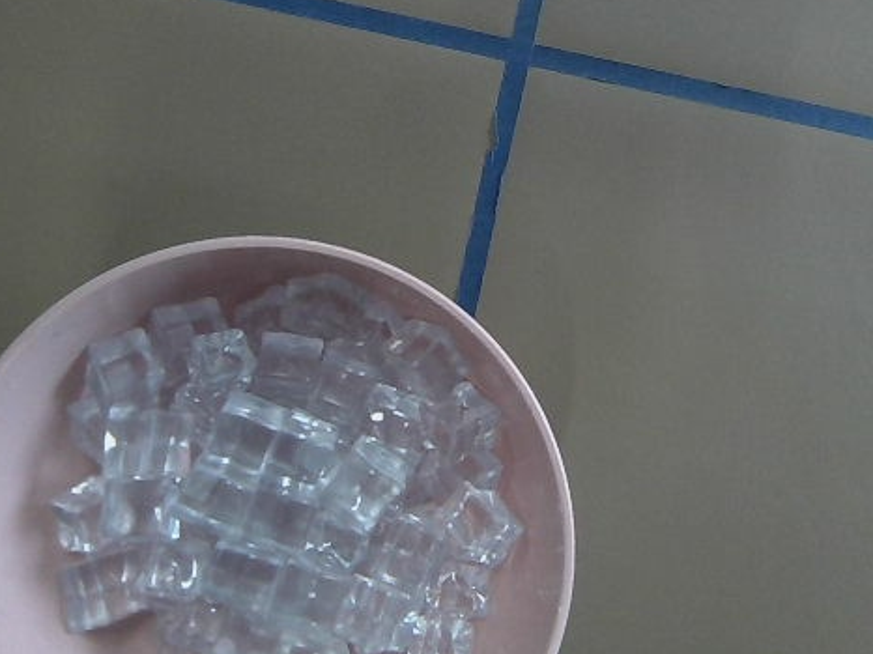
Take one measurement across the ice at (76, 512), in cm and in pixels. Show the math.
Real size ≈ 2.3 cm
Edges: (76, 486), (76, 552)
Size in pixels = 552 - 486 = 66 px
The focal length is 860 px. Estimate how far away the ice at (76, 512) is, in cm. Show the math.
Depth = focal length × real size / size in pixels = 860 × 2.3 / 66 = 30.0 cm
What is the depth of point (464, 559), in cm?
32.5
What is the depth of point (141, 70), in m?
0.37
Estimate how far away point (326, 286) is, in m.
0.32
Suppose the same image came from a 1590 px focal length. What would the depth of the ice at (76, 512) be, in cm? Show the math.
Depth = focal length × real size / size in pixels = 1590 × 2.3 / 66 = 55.4 cm
